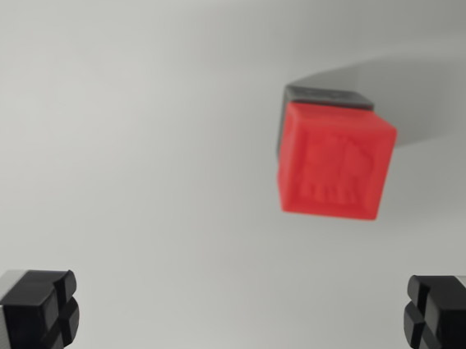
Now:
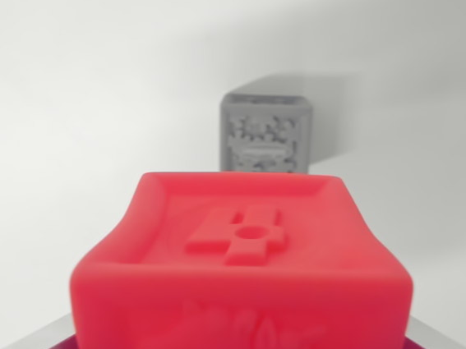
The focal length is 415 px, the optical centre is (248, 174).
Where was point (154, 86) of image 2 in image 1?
[219, 74]
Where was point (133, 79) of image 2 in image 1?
[200, 66]
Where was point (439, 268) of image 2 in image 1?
[460, 254]
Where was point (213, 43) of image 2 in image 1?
[277, 37]
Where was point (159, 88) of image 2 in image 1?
[224, 76]
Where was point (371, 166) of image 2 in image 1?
[410, 158]
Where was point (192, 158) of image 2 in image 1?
[247, 142]
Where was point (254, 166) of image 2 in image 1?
hidden
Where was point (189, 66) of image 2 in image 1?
[253, 58]
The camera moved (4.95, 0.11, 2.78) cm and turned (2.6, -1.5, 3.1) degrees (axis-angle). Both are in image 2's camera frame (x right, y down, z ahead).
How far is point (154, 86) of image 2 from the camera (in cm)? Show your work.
In image 1: (219, 74)
Lens distortion: small
Without the rotation = (219, 74) rotated by (-2.6, 1.5, -3.1) degrees = (225, 95)
Shift in x = 225 − 154 = 71 px
Pixels from centre = 225 − 248 = -23 px
Depth = (focal length × move right − pixels from centre × move ahead) / shift = (415 × 4.95 − (-23) × 2.78) / 71 = (2054.25 − (-63.94)) / 71 = 2118.19 / 71 = 29.8 cm
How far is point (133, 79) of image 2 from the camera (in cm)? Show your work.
In image 1: (200, 66)
Lens distortion: small
Without the rotation = (200, 66) rotated by (-2.6, 1.5, -3.1) degrees = (206, 89)
Shift in x = 206 − 133 = 73 px
Pixels from centre = 206 − 248 = -42 px
Depth = (focal length × move right − pixels from centre × move ahead) / shift = (415 × 4.95 − (-42) × 2.78) / 73 = (2054.25 − (-116.76)) / 73 = 2171.01 / 73 = 29.7 cm
